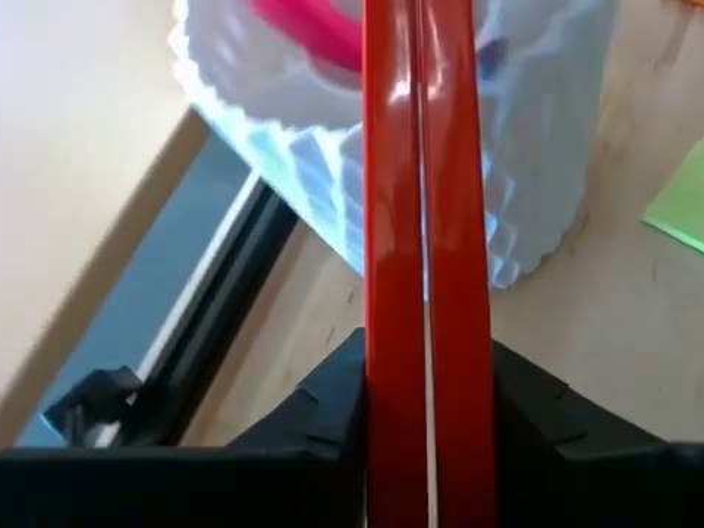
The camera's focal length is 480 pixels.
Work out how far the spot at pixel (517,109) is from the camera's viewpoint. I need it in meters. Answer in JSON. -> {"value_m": 0.129}
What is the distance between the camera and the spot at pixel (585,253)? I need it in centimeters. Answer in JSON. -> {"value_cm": 21.8}
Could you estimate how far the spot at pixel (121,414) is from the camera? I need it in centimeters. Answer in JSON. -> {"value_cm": 27.0}
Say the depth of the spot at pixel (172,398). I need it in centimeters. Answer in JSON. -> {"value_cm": 25.9}
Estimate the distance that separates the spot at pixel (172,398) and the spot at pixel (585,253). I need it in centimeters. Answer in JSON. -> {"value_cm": 22.5}
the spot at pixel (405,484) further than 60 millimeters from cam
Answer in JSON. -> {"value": true}
